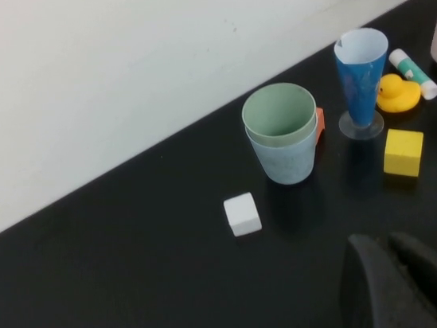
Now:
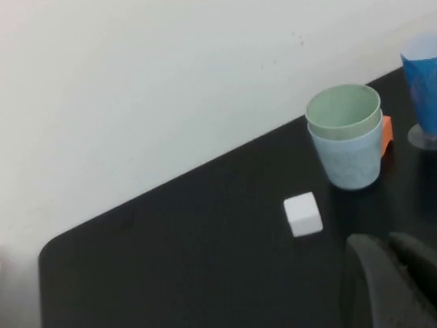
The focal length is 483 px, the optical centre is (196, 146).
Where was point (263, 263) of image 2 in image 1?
[205, 268]
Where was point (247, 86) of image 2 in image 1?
[181, 75]
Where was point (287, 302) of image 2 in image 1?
[231, 310]
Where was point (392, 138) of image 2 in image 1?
[323, 127]
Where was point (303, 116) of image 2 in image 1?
[238, 99]
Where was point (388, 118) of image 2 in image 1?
[321, 110]
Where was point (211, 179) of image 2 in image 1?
[148, 172]
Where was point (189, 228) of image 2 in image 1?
[128, 229]
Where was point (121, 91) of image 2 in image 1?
[45, 92]
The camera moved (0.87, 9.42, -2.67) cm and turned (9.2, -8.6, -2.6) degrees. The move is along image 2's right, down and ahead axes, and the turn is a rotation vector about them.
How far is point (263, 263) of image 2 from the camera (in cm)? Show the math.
Same point in image 1: (205, 268)
Lens distortion: small
Corrected for the turn = (205, 268) rotated by (-9.2, 8.6, 2.6) degrees = (273, 359)
Disparity in y = 359 - 263 = 96 px
Pixels from centre = 359 - 146 = 213 px
Depth = (focal length * move down - pixels from centre * move ahead) / disparity = (483 * 9.42 - 213 * (-2.67)) / 96 = (4549.86 - (-568.71)) / 96 = 5118.57 / 96 = 53.3 cm
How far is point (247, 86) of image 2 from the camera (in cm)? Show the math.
Same point in image 1: (181, 75)
Lens distortion: small
Corrected for the turn = (181, 75) rotated by (-9.2, 8.6, 2.6) degrees = (255, 154)
Disparity in y = 154 - 86 = 68 px
Pixels from centre = 154 - 146 = 8 px
Depth = (focal length * move down - pixels from centre * move ahead) / disparity = (483 * 9.42 - 8 * (-2.67)) / 68 = (4549.86 - (-21.36)) / 68 = 4571.22 / 68 = 67.2 cm
